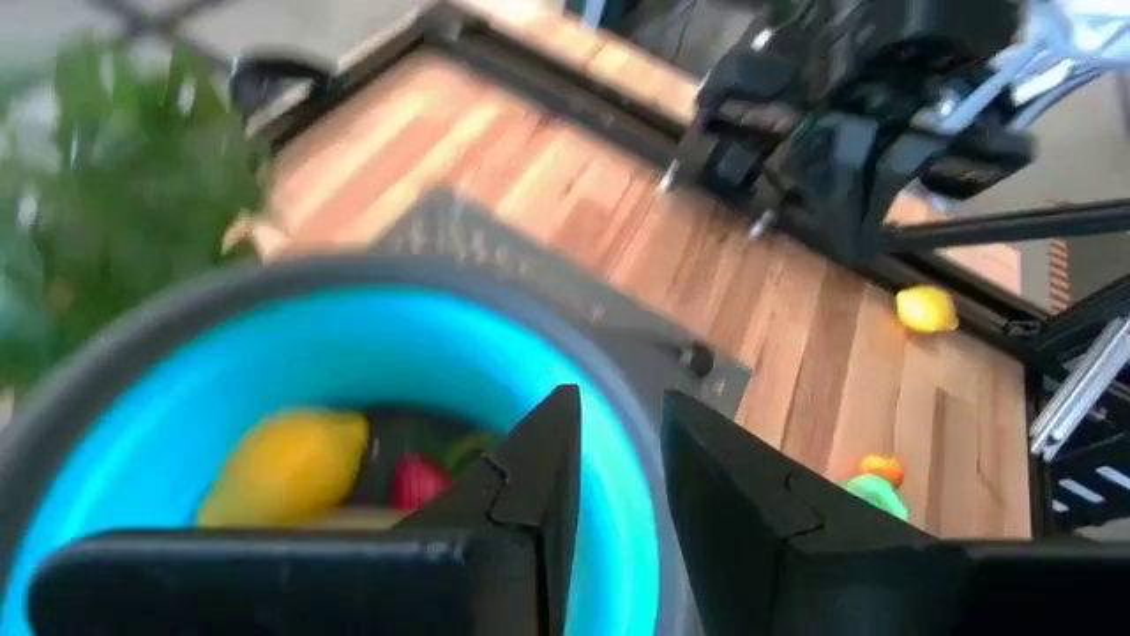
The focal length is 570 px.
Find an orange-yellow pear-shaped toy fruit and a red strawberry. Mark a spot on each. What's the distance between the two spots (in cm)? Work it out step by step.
Orange-yellow pear-shaped toy fruit: at (292, 467), depth ~ 20.7 cm
Red strawberry: at (421, 477), depth ~ 22.6 cm
Gap across the image ~ 4.3 cm
Depth gap = 22.6 - 20.7 = 1.9 cm
Straight-line distance = sqrt(gap across the image**2 + depth gap**2) = sqrt(4.3**2 + 1.9**2) = 4.7 cm
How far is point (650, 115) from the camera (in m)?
0.637
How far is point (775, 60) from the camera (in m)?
0.318
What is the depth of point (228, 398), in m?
0.205
